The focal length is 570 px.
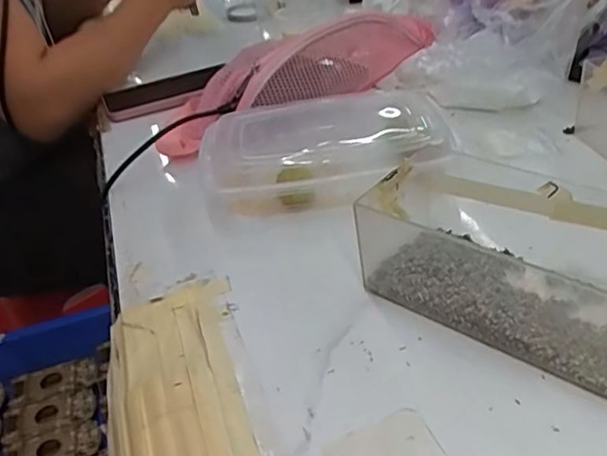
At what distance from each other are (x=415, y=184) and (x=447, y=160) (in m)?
0.031

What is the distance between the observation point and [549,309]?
34.1 cm

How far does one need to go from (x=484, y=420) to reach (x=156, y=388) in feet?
0.602

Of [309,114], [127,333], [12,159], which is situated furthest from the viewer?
[12,159]

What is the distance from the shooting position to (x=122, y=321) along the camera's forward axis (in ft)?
1.287

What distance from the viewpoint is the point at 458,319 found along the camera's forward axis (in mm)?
340

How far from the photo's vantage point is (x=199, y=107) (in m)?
0.594

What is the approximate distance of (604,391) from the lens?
0.292 metres

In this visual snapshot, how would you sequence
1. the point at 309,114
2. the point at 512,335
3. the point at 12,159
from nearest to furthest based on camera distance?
1. the point at 512,335
2. the point at 309,114
3. the point at 12,159

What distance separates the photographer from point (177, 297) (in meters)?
0.403

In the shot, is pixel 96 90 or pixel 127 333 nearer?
pixel 127 333

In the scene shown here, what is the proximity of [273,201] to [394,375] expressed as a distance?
0.626 ft

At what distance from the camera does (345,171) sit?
1.488 feet

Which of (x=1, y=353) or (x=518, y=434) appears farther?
(x=1, y=353)

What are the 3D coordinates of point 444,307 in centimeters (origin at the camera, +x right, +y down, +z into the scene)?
(8.7, 4.9, 34.4)

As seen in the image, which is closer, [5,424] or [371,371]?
[371,371]

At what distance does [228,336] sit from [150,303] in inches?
2.75

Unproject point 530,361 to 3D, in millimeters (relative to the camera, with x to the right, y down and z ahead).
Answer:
(129, 76, 314)

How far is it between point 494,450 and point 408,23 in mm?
493

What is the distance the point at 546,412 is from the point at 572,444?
0.067ft

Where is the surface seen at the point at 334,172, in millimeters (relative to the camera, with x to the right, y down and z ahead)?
(25, -44, 451)

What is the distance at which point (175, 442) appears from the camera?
0.988 feet

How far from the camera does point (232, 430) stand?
0.309m
